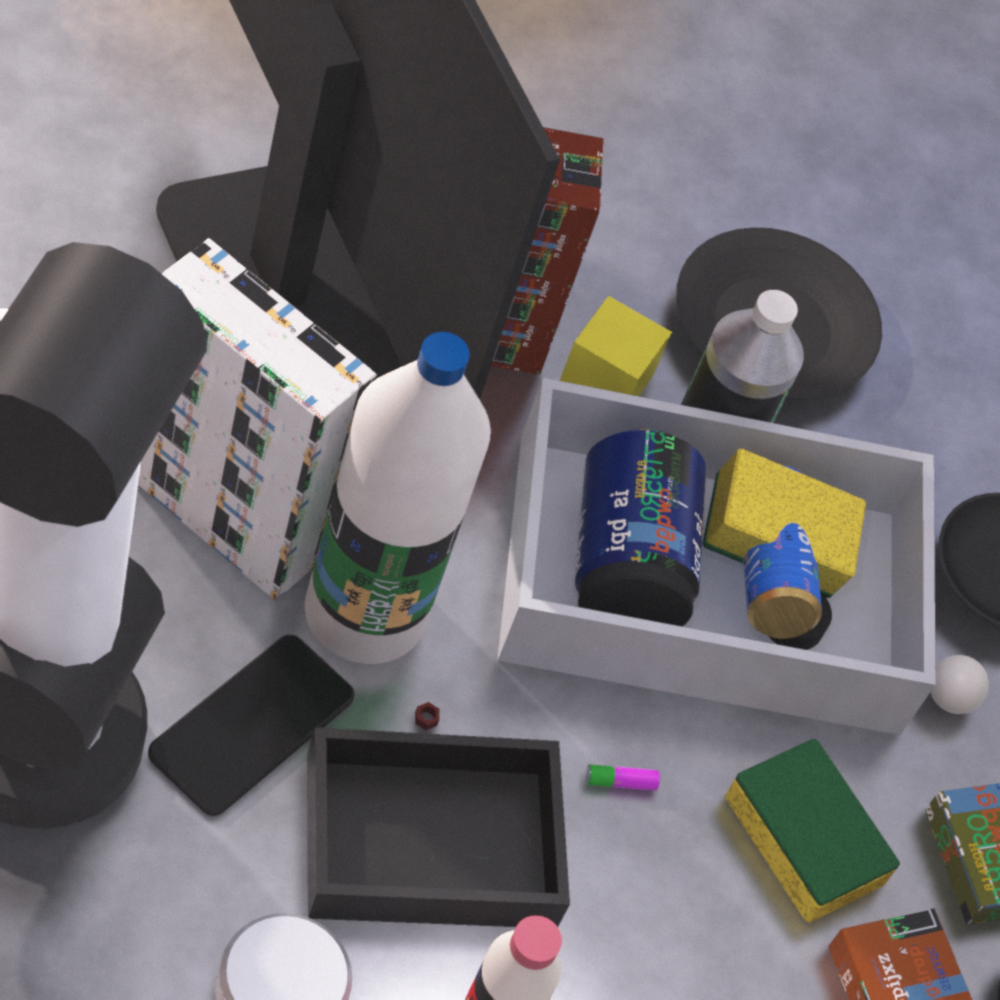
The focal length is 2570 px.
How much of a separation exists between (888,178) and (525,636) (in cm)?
60.8

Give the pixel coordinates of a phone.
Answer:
(250,724)

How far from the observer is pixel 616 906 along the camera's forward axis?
68.57 inches

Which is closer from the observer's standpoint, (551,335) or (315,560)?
(315,560)

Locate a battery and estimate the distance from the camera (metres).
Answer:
(622,777), 1.782 metres

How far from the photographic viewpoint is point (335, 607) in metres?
1.764

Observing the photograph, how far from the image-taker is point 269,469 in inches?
67.55

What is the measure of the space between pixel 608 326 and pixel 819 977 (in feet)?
1.697

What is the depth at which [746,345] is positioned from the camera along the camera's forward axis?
1863mm

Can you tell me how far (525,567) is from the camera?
1788 millimetres

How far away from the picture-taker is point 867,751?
1.851m

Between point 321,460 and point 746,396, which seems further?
point 746,396

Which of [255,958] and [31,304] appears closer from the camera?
[31,304]

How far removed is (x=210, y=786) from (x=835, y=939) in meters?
0.436

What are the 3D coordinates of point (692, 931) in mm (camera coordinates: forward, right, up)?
(1743, 131, -293)

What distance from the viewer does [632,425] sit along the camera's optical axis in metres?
1.907

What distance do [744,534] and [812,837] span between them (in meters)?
0.226

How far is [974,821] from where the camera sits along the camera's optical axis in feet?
5.908

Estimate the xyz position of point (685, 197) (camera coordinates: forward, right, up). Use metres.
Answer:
(2.112, 0.153, 0.249)
